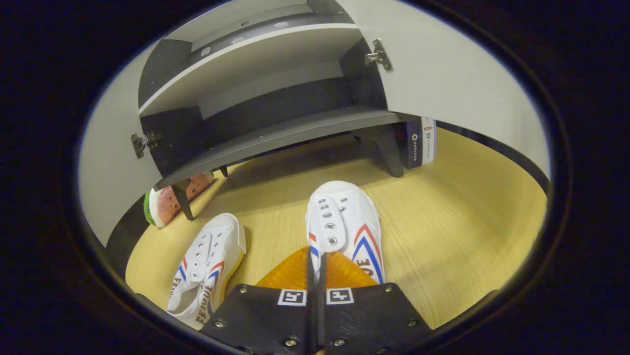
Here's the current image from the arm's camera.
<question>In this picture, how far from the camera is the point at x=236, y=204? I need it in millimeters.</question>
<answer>316 millimeters or so.</answer>
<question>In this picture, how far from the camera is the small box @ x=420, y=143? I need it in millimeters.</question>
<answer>240 millimeters or so.</answer>
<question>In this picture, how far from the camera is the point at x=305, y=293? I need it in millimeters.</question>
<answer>65 millimeters or so.</answer>
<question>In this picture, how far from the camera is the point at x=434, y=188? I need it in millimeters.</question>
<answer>203 millimeters or so.</answer>
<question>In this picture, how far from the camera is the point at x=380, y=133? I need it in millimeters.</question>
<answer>221 millimeters or so.</answer>
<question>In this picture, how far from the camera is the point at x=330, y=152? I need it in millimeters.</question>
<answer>444 millimeters or so.</answer>
